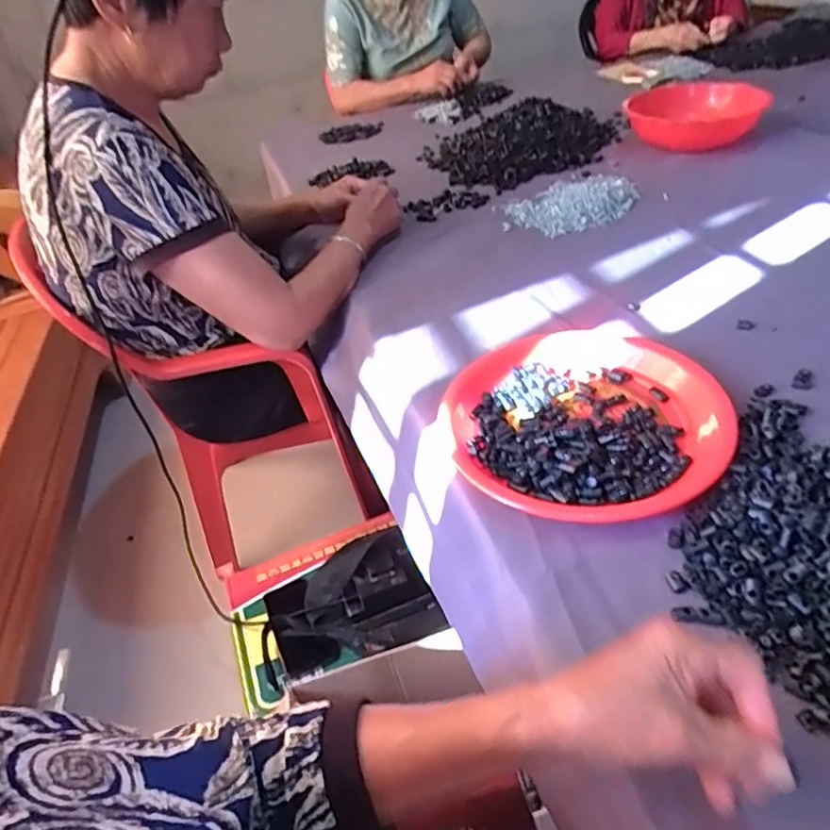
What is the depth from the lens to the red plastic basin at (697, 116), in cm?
114.4
